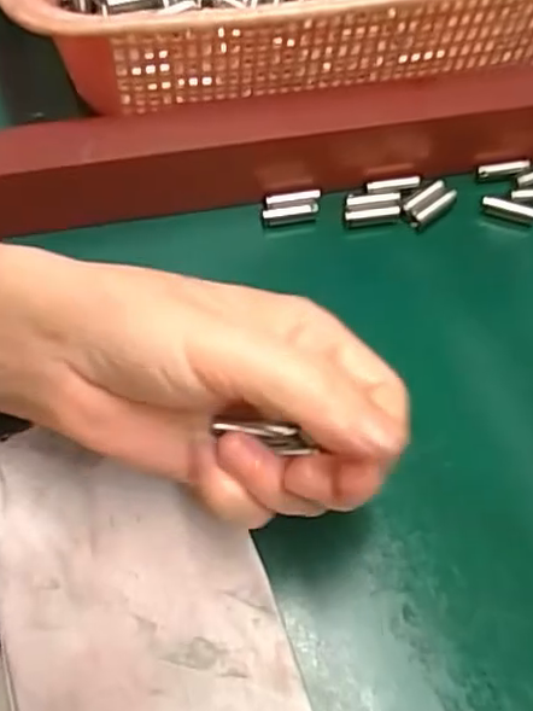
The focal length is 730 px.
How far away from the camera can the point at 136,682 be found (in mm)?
228

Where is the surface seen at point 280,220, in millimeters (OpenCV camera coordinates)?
(6, -61, 333)

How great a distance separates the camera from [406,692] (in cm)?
23.3

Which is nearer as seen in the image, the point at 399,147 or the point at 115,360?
the point at 115,360

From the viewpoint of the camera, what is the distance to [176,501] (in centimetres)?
26.1

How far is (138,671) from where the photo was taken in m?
0.230

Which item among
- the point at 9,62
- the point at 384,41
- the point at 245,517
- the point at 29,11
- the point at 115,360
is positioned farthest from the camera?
the point at 9,62

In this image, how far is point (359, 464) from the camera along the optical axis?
187 millimetres

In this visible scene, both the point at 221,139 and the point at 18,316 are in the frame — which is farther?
the point at 221,139

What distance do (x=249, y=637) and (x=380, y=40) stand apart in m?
0.257

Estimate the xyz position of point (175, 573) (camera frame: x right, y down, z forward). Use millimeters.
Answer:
(-31, 75, 248)

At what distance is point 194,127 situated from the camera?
30.6 cm

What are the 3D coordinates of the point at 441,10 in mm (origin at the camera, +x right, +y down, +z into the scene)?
(75, -147, 320)

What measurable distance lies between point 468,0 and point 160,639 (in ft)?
0.929

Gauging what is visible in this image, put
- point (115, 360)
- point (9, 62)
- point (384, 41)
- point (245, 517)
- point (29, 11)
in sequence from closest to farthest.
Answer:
1. point (115, 360)
2. point (245, 517)
3. point (29, 11)
4. point (384, 41)
5. point (9, 62)

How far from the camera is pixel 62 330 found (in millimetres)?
205

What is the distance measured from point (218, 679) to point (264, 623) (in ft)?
0.075

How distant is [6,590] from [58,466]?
0.158ft

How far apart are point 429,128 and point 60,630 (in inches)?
10.39

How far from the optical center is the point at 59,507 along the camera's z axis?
262 millimetres

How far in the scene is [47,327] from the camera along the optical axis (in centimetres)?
20.7

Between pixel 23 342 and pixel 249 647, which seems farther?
pixel 249 647
